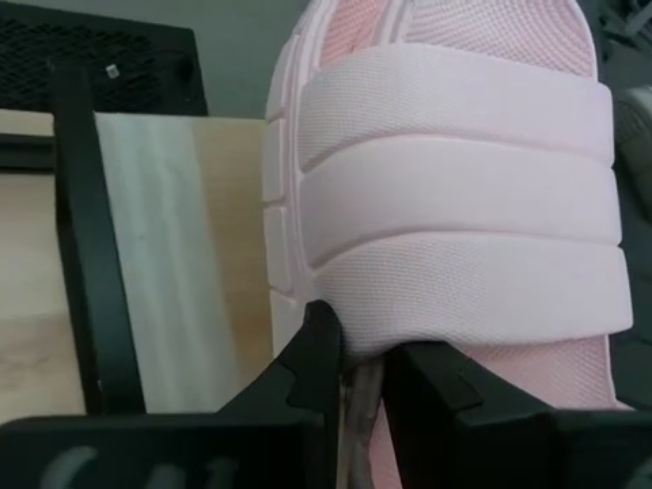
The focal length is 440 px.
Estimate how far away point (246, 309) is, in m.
0.193
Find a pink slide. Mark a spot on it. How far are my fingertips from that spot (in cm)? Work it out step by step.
Where the fingertips would meet: pixel (357, 326), depth ≈ 11.0 cm
Pink slide: pixel (443, 218), depth ≈ 10.0 cm
Forward = object depth − fingertip depth = 10.0 − 11.0 = -1.0 cm
Right of the fingertips ≈ 1.9 cm
Down from the fingertips ≈ -2.6 cm
Distance = √(forward² + right² + down²) = √((-1.0)² + 1.9² + (-2.6)²) = 3.4 cm
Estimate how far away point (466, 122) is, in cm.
10.6
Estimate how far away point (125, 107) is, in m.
0.570
